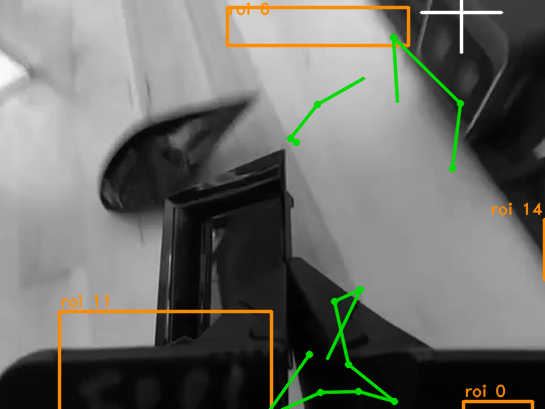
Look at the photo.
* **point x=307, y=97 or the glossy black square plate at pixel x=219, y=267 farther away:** point x=307, y=97
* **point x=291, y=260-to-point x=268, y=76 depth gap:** 0.091 meters
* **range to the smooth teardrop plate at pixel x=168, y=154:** 0.179 meters
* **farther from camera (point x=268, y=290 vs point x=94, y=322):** point x=94, y=322
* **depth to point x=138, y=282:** 0.171 meters
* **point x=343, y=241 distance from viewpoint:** 0.153 meters
